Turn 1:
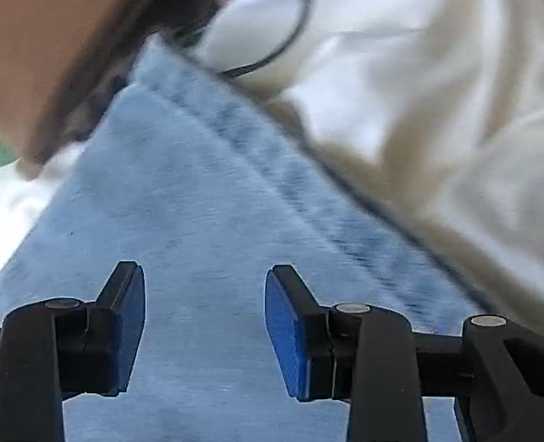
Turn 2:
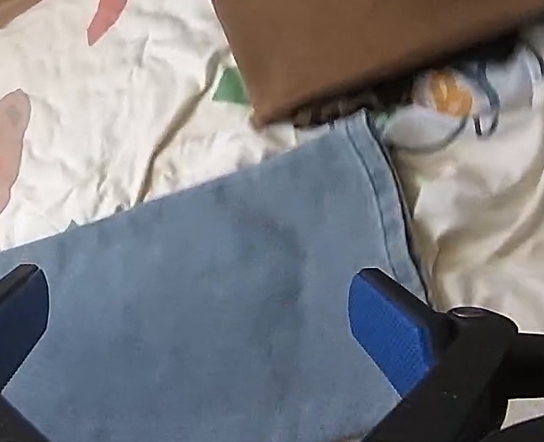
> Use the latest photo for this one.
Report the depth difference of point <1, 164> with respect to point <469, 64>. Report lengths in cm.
21.5 cm.
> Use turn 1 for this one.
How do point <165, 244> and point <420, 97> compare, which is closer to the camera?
Point <420, 97>.
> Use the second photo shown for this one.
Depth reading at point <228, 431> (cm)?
45.9 cm.
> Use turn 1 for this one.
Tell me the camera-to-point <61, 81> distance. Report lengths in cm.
27.5 cm.
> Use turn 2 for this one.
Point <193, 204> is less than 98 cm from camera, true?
Yes.
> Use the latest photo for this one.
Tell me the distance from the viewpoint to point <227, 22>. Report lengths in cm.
49.9 cm.
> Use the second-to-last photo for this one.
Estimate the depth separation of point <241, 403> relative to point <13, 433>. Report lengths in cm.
18.2 cm.
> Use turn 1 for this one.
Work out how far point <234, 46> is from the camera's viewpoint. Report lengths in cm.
27.1 cm.
